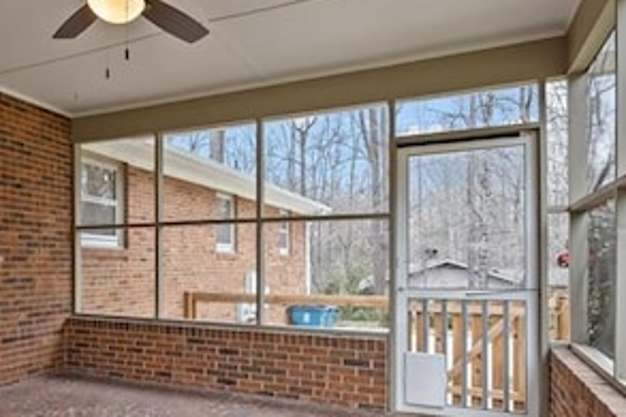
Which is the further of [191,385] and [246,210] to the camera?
[246,210]

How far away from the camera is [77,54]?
4.19m

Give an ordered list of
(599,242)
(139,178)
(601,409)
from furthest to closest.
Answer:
(139,178)
(599,242)
(601,409)

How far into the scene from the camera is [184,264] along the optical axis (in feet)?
18.9

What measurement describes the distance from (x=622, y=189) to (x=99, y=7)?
266cm

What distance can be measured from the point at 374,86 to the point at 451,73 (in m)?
0.57

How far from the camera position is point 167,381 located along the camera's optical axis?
16.8 feet

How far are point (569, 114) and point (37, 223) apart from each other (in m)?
4.61

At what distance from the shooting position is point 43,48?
403cm

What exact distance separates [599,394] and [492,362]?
5.91 ft

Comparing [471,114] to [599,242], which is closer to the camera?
[599,242]

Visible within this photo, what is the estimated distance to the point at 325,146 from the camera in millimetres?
5186

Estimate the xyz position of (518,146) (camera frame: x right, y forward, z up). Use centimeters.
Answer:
(143, 472, 42)

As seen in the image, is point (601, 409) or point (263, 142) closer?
point (601, 409)

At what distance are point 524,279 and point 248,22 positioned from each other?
2.74 m

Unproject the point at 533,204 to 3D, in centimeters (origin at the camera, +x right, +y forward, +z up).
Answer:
(151, 461, -1)

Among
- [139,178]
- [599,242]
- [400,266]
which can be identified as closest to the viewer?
[599,242]

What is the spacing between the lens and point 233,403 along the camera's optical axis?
457 centimetres

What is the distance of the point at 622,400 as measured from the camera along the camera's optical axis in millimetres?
2754

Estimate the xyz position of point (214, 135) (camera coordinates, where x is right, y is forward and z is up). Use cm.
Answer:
(-104, 562, 72)

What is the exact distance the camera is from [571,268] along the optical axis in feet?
13.7

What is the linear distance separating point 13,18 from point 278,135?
8.23 feet

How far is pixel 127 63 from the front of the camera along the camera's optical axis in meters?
4.48
